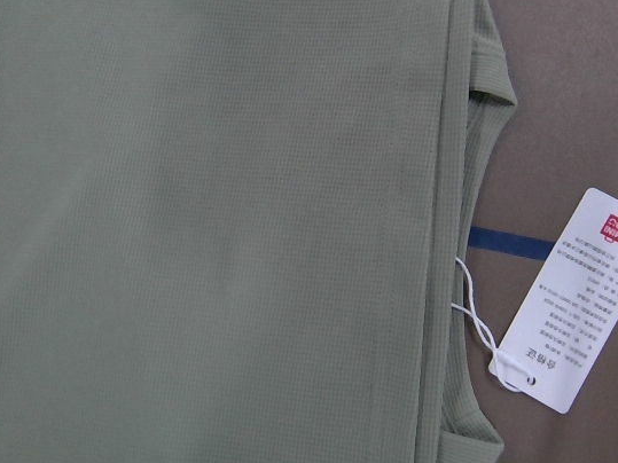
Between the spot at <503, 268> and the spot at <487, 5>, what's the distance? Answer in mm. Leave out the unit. 131
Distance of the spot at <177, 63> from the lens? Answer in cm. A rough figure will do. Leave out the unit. 28
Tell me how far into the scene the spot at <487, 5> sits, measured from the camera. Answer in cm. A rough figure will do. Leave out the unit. 26
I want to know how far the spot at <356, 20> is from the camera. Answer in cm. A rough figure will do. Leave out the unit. 27
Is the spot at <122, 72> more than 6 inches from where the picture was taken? yes
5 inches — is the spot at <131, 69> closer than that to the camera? no
